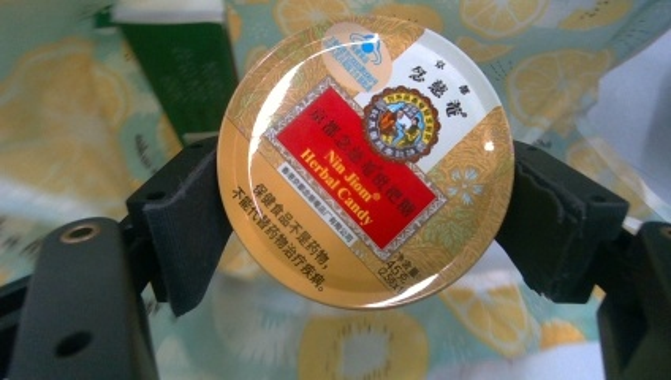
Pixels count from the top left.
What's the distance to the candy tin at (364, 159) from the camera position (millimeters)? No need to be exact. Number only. 72
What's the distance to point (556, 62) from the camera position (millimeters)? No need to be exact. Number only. 173
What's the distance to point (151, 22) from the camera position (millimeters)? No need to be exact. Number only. 97
